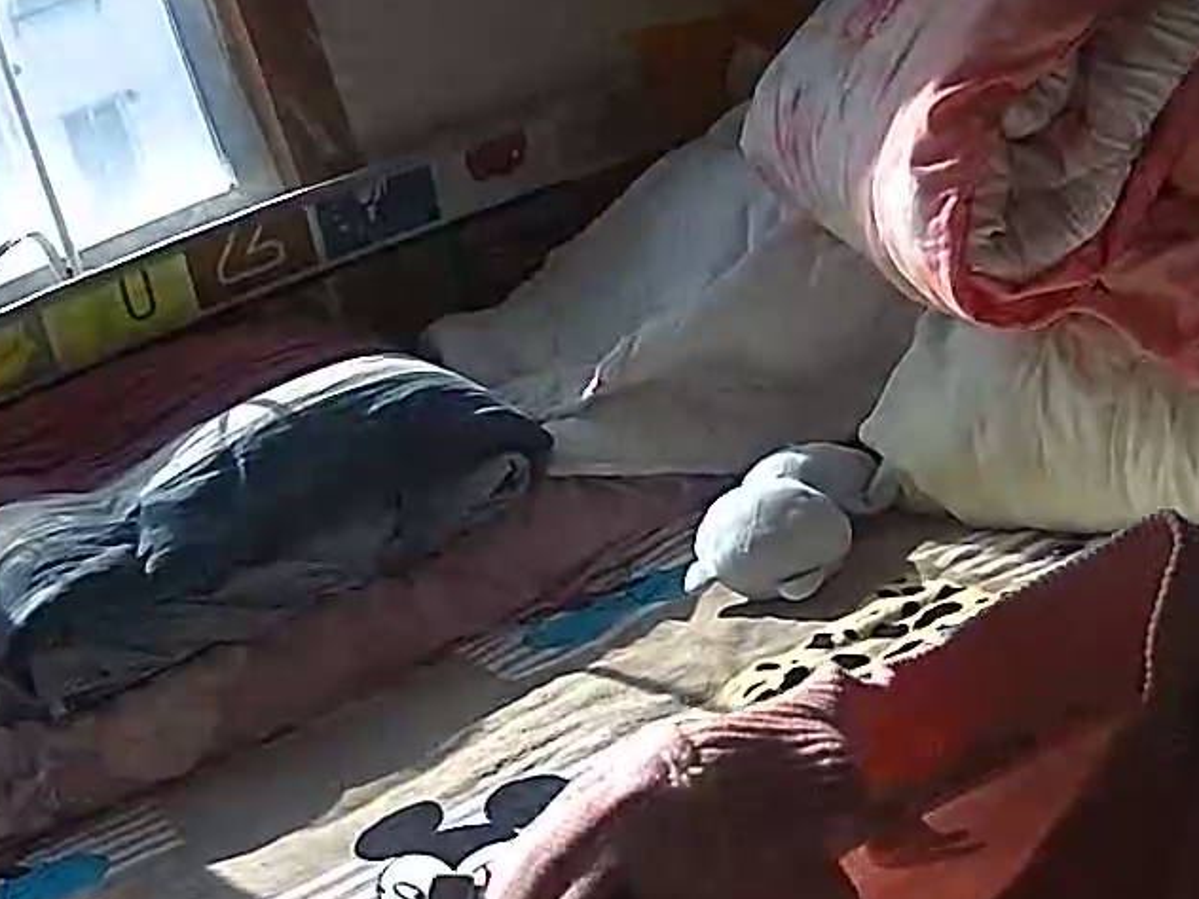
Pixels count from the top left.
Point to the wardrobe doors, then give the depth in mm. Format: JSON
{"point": null, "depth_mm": null}

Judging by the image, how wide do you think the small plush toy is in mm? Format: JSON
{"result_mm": 110}

